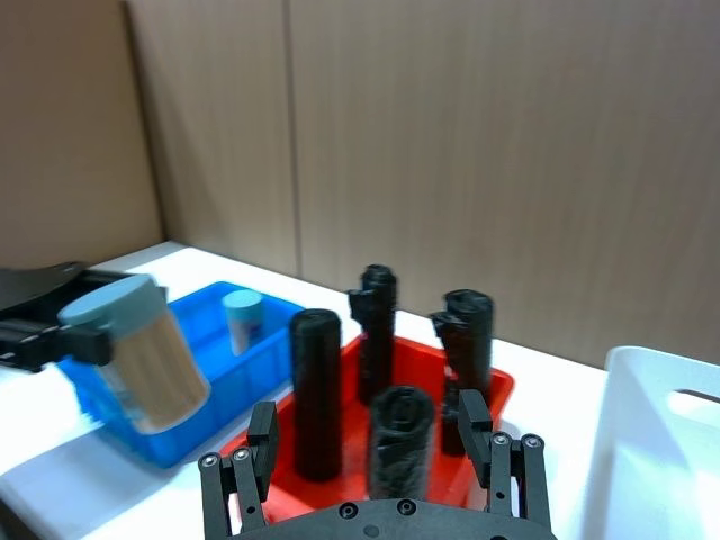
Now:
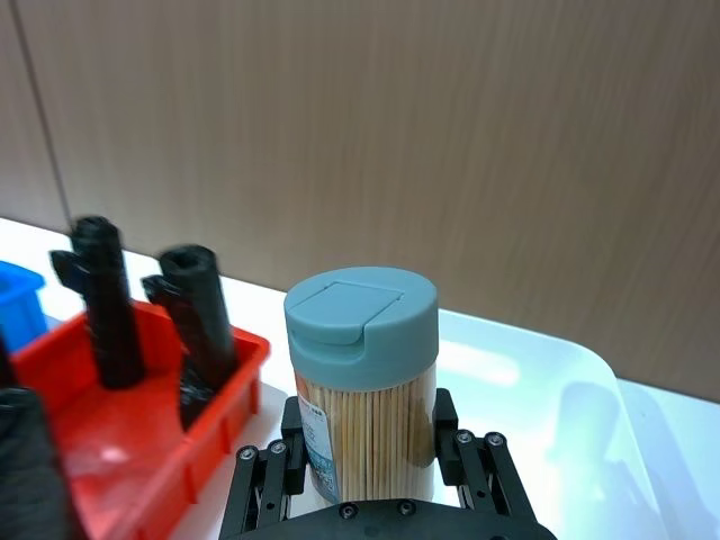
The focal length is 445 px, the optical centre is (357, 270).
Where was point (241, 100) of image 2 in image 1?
[469, 167]
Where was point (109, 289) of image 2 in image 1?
[382, 323]
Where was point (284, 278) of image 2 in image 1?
hidden
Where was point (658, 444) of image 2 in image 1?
out of view
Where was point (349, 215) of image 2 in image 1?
[564, 267]
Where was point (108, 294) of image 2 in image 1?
[380, 327]
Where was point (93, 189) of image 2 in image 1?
[325, 239]
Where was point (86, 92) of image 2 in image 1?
[333, 163]
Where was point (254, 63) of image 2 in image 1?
[486, 137]
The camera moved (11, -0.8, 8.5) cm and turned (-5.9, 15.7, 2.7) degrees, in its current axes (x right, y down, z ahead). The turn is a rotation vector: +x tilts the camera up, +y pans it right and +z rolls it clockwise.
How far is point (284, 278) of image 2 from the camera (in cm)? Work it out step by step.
Match in image 1: hidden, so can't triangulate
Depth ≈ 58.8 cm
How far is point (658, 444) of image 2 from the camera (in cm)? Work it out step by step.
Match in image 1: out of view, so can't triangulate
Depth ≈ 43.5 cm
